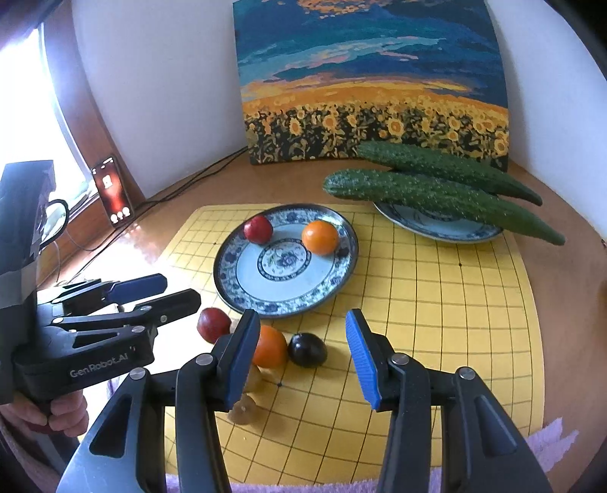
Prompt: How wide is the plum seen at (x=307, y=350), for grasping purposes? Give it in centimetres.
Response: 2.7 centimetres

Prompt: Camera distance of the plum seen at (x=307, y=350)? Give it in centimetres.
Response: 14.7 centimetres

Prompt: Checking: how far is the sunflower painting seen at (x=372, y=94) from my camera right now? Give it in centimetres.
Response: 30.1 centimetres

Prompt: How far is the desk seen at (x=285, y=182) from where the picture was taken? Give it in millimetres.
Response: 359 millimetres

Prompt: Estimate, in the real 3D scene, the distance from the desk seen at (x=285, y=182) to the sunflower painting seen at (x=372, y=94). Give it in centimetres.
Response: 20.8 centimetres

